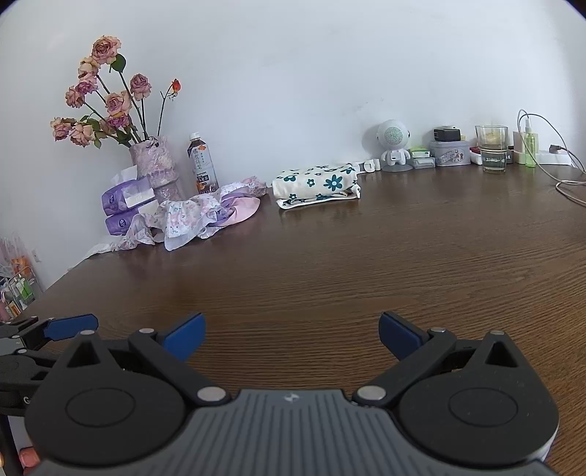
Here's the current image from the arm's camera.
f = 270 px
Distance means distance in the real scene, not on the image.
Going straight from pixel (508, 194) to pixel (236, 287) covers 46.2 cm.
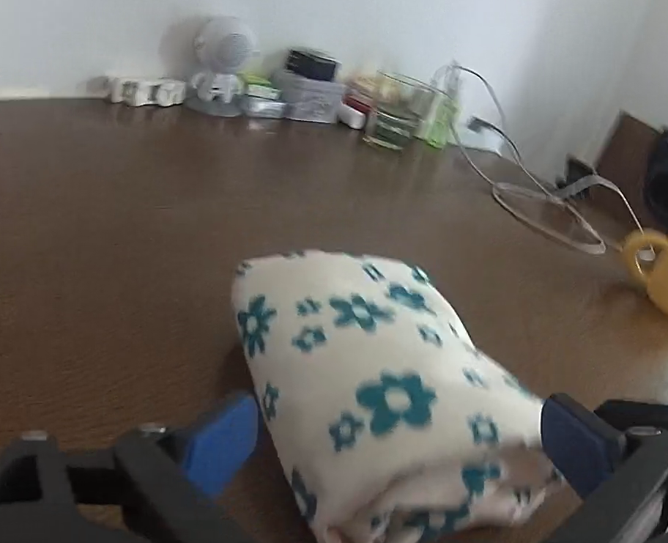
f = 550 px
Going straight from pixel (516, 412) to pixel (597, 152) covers 156.0 cm.
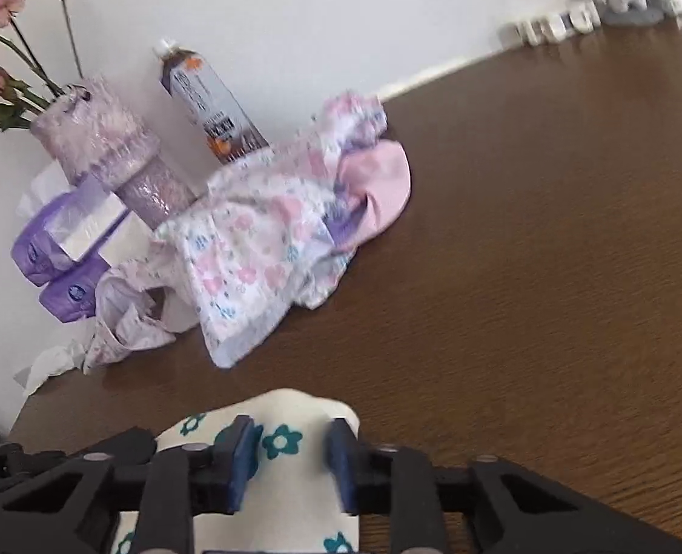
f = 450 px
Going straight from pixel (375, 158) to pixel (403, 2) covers 27.2 cm.
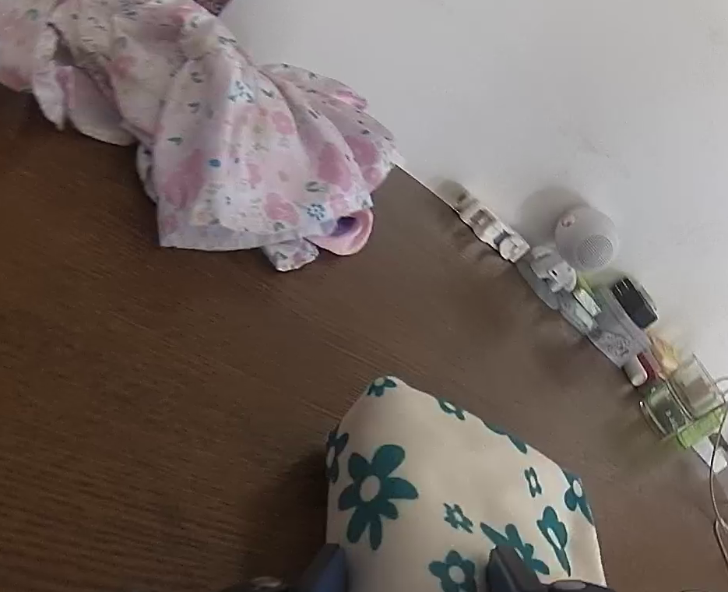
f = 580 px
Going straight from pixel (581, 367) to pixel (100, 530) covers 58.5 cm.
